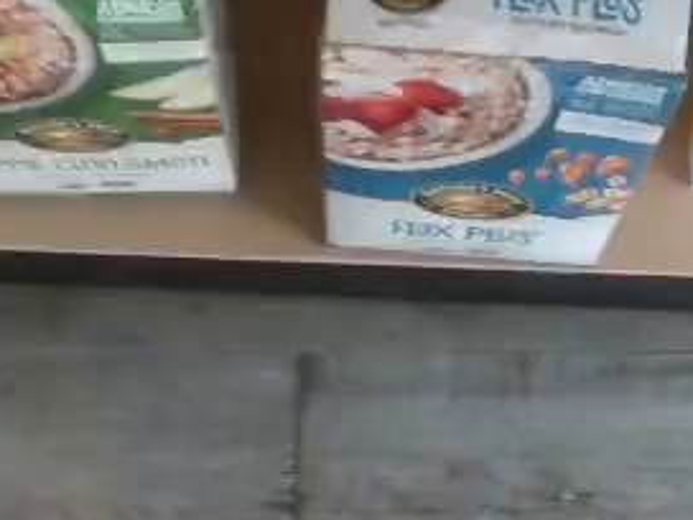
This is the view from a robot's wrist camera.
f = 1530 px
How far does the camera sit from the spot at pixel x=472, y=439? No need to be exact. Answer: The camera is 77 cm from the spot at pixel x=472, y=439.
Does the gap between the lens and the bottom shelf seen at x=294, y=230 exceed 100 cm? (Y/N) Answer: N.
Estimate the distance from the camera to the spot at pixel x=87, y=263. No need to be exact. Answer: Its depth is about 74 cm.
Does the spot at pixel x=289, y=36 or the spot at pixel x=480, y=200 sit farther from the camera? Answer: The spot at pixel x=289, y=36, it's more distant.
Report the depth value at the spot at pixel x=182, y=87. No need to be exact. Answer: Close to 60 cm.
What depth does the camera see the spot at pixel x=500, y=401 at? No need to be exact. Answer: About 77 cm from the camera.
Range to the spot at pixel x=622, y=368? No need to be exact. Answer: Estimated at 78 cm.
